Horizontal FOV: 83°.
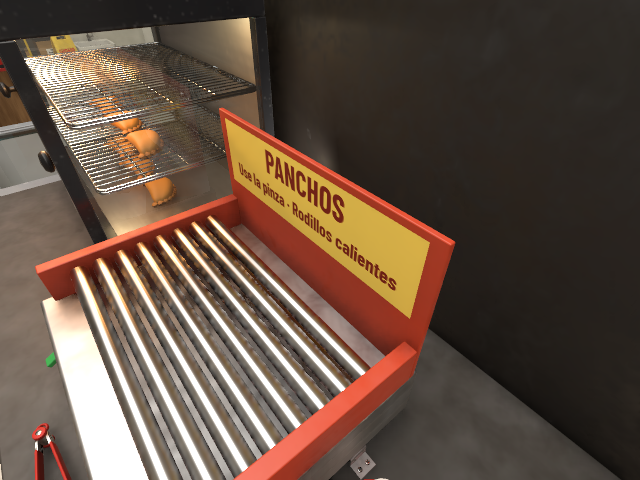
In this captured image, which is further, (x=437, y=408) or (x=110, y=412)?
(x=437, y=408)

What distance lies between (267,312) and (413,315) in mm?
192

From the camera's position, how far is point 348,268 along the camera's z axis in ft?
1.51

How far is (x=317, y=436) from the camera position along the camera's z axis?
34.1 centimetres

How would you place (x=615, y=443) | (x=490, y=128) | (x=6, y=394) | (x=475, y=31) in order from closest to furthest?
(x=475, y=31)
(x=490, y=128)
(x=615, y=443)
(x=6, y=394)

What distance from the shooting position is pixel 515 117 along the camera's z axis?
0.39 meters

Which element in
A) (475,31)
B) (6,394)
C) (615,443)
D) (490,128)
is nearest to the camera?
(475,31)

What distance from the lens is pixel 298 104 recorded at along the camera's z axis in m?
0.69

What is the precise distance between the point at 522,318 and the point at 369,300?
0.22 meters

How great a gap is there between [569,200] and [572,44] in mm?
152

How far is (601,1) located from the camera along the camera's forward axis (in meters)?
0.30

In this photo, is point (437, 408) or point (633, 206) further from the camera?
point (437, 408)

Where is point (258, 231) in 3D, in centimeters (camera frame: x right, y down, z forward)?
(-11.2, -1.5, 65.0)

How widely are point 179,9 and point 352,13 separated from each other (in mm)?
254

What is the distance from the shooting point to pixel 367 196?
0.38 m

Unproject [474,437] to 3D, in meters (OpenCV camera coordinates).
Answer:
(0.216, 0.277, 0.502)

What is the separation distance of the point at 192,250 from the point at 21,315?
1.248 ft

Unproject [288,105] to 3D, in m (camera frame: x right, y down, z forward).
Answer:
(-0.063, -0.270, 0.720)

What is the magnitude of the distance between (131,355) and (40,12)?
0.44 meters

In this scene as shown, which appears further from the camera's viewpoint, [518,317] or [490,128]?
[518,317]

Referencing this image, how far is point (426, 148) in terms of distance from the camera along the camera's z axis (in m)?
0.50

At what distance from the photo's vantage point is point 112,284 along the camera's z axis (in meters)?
0.51

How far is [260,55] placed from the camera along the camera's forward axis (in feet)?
2.10
